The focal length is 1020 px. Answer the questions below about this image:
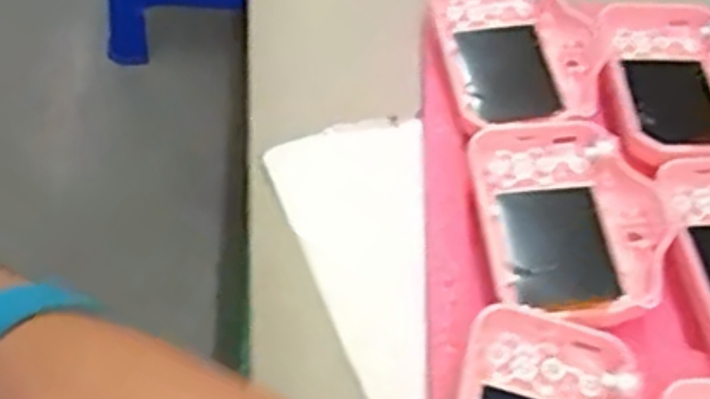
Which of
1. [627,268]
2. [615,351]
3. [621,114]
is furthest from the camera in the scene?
[621,114]

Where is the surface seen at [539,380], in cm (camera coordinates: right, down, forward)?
(5.5, 5.4, 30.1)

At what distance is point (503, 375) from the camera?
29.9cm

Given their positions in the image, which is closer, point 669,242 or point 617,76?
point 669,242

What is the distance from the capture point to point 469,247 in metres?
0.345

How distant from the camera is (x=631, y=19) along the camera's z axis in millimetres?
408

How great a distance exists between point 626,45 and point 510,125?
0.077 meters

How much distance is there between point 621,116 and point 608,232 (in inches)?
1.93

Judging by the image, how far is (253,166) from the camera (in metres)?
0.384

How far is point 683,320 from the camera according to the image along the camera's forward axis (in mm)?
319

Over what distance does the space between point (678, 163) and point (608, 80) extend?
0.147 ft

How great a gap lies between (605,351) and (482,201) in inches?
2.89

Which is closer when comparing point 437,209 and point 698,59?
point 437,209

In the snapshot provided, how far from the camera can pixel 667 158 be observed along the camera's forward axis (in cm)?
35.3

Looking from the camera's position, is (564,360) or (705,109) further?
(705,109)

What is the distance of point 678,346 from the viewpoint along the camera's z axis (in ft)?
1.042

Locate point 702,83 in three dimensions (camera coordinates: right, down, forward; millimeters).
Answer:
(138, -46, 399)

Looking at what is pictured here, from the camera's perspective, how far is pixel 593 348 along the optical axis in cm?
30.7

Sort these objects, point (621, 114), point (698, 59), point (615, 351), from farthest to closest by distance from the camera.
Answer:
point (698, 59) > point (621, 114) > point (615, 351)

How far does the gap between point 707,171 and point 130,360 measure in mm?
227

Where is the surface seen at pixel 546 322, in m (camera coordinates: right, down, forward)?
(0.058, 0.037, 0.305)

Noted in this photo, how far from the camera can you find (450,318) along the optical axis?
1.062 ft

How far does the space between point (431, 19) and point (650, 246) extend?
129mm
